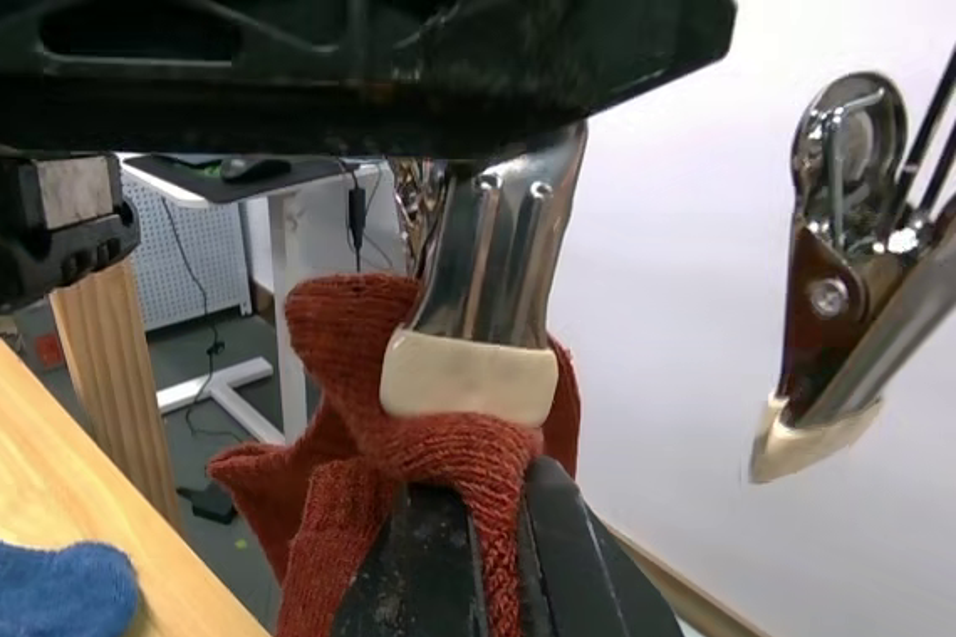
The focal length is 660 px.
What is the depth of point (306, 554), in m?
0.102
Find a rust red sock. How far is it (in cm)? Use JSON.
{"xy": [329, 560], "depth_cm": 9.8}
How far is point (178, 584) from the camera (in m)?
0.307
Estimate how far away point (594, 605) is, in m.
0.063
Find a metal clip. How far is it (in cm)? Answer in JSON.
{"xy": [478, 284], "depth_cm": 7.7}
